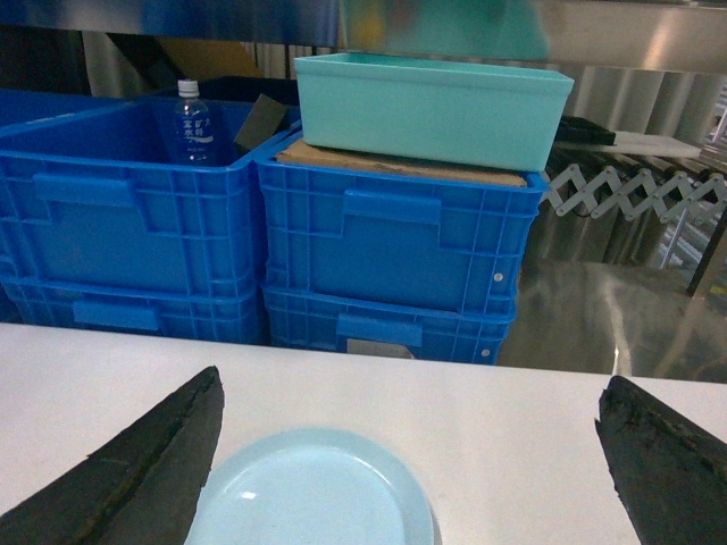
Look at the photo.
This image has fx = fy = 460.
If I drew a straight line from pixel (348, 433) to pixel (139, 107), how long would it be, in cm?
~69.5 cm.
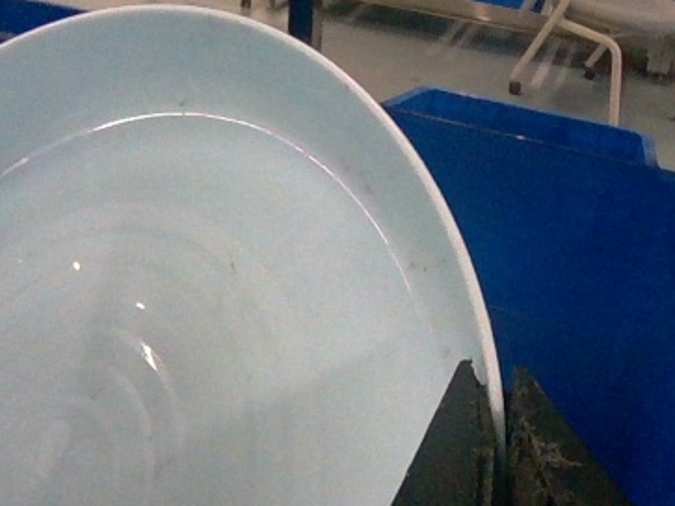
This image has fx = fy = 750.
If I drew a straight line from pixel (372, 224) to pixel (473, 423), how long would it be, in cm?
~5.0 cm.
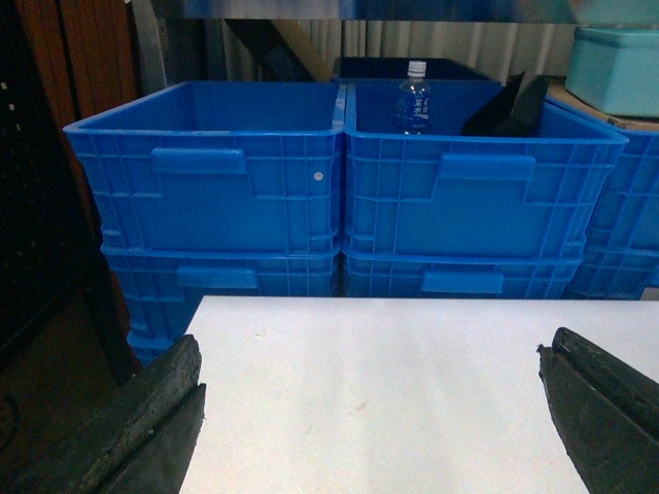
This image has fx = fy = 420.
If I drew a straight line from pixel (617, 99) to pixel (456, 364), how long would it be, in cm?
~42.6 cm.
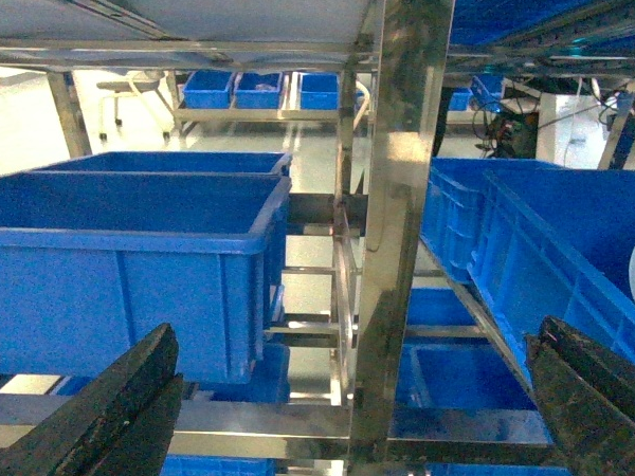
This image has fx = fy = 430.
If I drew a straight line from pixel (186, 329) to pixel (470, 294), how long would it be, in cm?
~47.7 cm.
